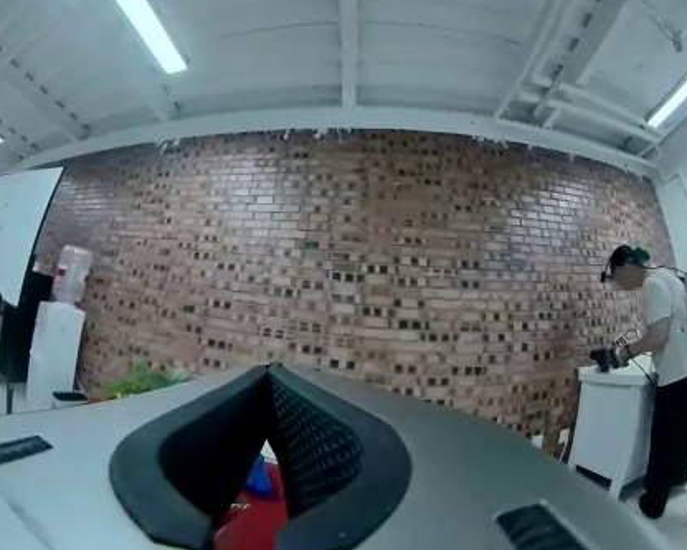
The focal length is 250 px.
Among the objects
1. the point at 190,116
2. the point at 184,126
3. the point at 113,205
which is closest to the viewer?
the point at 113,205

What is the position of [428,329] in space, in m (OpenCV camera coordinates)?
(0.532, 0.340, 1.601)

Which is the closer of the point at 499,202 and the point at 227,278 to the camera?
the point at 227,278

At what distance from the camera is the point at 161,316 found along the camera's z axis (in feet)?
4.875

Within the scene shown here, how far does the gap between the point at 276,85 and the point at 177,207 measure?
58.24 inches

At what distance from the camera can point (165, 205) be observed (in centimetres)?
165.6

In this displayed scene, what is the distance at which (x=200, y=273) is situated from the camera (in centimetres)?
157.0

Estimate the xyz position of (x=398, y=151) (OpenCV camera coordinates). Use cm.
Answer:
(47.0, -94.4, 185.0)

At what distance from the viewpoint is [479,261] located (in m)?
1.710

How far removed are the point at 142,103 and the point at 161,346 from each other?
2586 mm

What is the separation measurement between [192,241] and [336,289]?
3.661ft

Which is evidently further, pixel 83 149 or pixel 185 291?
pixel 83 149

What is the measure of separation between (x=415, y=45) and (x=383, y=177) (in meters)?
1.149

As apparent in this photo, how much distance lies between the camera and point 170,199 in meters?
1.669

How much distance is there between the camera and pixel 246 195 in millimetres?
1705

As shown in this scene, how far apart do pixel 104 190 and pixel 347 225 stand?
7.954ft

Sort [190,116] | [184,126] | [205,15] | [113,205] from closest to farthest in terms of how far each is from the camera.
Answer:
1. [205,15]
2. [113,205]
3. [184,126]
4. [190,116]

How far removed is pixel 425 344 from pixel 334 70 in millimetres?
2237

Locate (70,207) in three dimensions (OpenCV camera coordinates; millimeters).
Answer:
(-2904, -648, 1582)

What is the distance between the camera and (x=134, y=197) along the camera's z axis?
1.650 metres

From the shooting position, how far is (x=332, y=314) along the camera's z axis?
5.161 feet

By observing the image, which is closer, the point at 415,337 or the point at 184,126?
the point at 415,337

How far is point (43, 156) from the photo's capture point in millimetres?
1680
